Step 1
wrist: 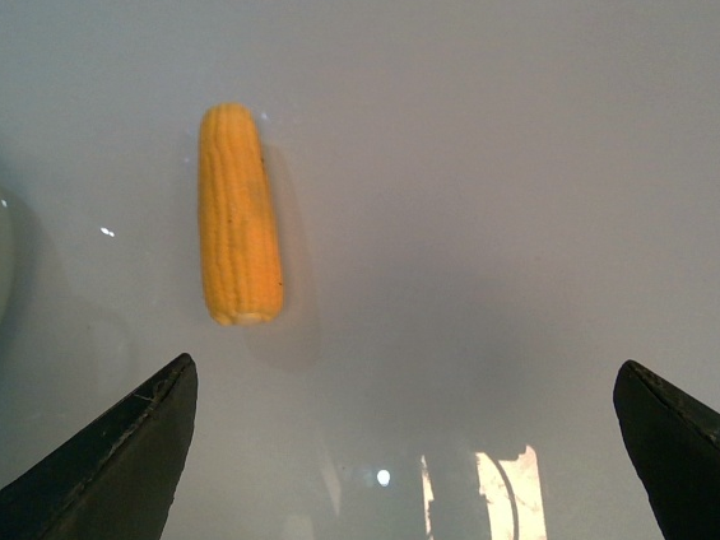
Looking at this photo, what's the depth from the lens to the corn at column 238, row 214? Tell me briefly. It's 0.320 m away.
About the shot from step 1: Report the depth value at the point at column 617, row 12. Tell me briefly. Depth: 0.384 m.
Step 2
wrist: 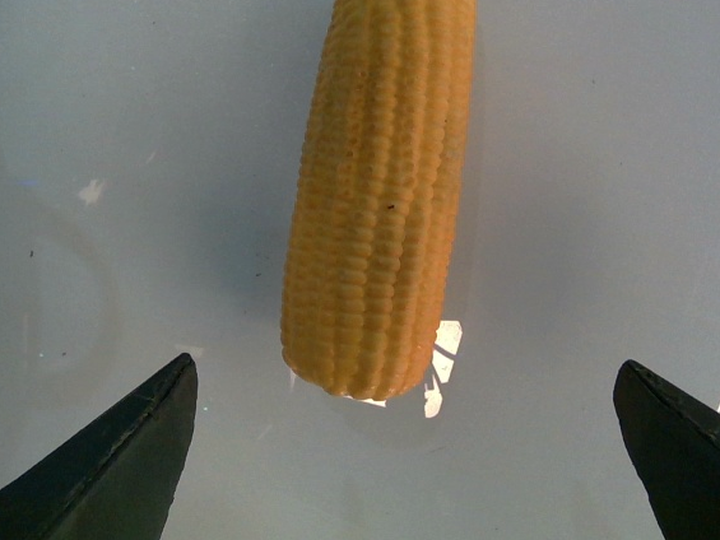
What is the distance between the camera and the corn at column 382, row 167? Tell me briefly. Close to 0.139 m.
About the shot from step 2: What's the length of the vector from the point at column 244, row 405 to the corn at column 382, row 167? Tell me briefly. About 0.116 m.
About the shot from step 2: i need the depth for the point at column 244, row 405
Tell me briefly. 0.202 m or so.
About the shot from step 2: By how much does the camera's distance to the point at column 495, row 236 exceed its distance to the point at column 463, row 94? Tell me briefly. Roughly 0.045 m.
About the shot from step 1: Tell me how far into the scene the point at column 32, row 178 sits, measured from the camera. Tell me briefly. Somewhere near 0.416 m.
